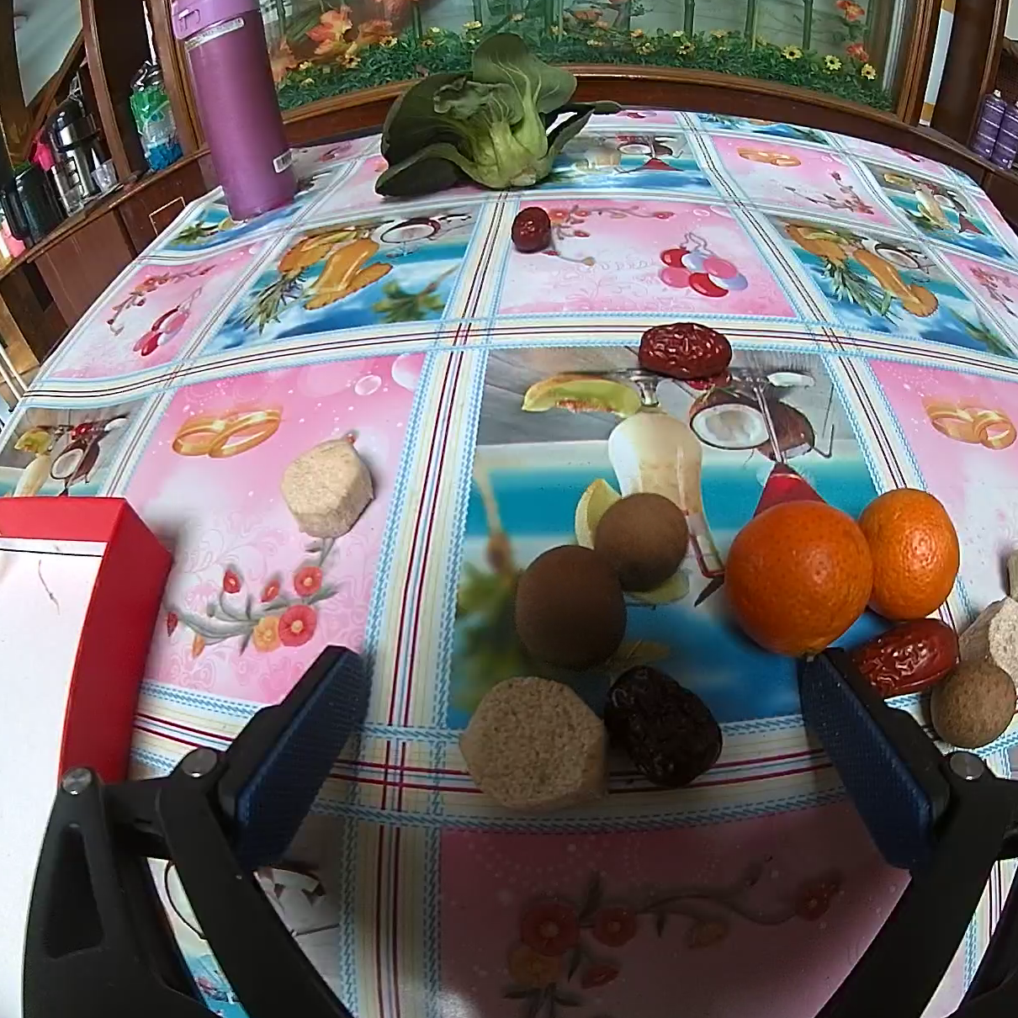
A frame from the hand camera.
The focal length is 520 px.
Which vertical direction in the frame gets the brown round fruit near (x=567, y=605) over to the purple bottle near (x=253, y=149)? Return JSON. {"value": "up"}
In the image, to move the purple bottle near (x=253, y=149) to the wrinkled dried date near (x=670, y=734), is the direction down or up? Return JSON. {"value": "down"}
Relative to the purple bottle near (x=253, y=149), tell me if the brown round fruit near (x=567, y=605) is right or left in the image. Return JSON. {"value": "right"}
